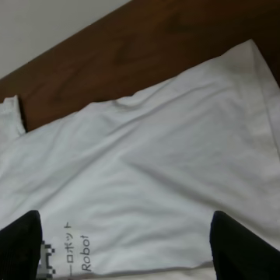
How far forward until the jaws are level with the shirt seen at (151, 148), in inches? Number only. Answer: 9.3
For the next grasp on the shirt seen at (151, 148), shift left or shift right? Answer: right
